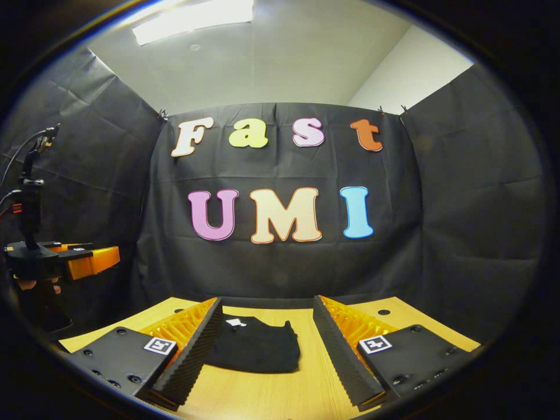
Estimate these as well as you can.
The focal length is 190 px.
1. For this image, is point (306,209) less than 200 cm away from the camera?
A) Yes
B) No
A) Yes
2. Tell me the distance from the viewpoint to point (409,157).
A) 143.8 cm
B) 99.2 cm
B) 99.2 cm
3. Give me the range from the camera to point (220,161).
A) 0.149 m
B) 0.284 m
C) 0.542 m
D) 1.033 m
D) 1.033 m
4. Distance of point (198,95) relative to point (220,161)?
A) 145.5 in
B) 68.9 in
B) 68.9 in
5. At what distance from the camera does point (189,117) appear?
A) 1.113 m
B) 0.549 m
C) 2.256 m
A) 1.113 m
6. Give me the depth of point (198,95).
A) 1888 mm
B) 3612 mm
A) 1888 mm
